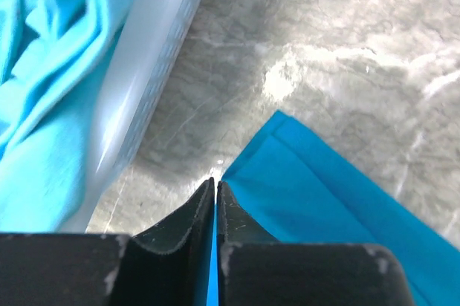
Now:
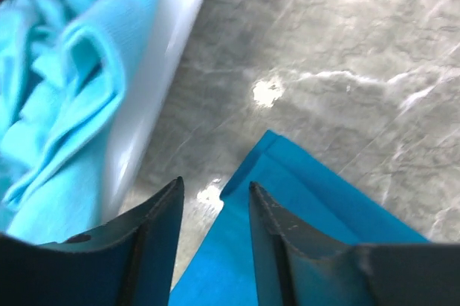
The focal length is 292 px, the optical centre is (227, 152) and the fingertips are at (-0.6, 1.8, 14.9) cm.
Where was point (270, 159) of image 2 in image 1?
[277, 142]
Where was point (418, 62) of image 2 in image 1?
[449, 42]
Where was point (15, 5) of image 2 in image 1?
out of view
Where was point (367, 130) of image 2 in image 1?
[385, 115]
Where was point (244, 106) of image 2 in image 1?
[254, 84]
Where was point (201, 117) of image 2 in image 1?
[207, 94]
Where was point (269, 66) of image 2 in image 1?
[283, 41]
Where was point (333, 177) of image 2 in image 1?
[344, 164]
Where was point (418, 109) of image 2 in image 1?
[444, 95]
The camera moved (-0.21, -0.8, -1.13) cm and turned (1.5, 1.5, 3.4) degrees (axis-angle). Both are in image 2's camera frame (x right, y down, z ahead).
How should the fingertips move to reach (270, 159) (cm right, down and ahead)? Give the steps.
In image 1: (277, 142)
Lens distortion: small
Without the rotation = (277, 142) rotated by (-1.5, -1.5, -3.4) degrees = (269, 147)
Parallax in y = 147 - 159 = -12 px
Pixels from centre = 147 - 152 = -5 px
Depth = (focal length * move down - pixels from centre * move ahead) / parallax = (292 * (-0.8) - (-5) * (-1.13)) / (-12) = (-233.6 - 5.65) / (-12) = -239.25 / (-12) = 19.9 cm
Right of the camera = (x - centre x) * depth / focal length = (270 - 227) * 19.9 / 292 = 2.9 cm
Down from the camera = (y - centre y) * depth / focal length = (159 - 152) * 19.9 / 292 = 0.5 cm
Offset = (right, down, depth) - fingertips = (2.9, 0.5, 19.9) - (-0.6, 1.8, 14.9) = (3.5, -1.3, 5.0) cm
Between the fingers? no
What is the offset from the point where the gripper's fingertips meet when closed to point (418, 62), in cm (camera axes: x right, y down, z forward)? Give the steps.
In image 1: (449, 42)
Lens distortion: small
Without the rotation = (449, 42) rotated by (-1.5, -1.5, -3.4) degrees = (429, 40)
Parallax in y = 40 - 62 = -22 px
Pixels from centre = 40 - 152 = -112 px
Depth = (focal length * move down - pixels from centre * move ahead) / parallax = (292 * (-0.8) - (-112) * (-1.13)) / (-22) = (-233.6 - 126.56) / (-22) = -360.16 / (-22) = 16.4 cm
Right of the camera ≈ 10.9 cm
Down from the camera ≈ -5.2 cm
Offset = (right, down, depth) - fingertips = (10.9, -5.2, 16.4) - (-0.6, 1.8, 14.9) = (11.5, -7.0, 1.5) cm
Between the fingers? no
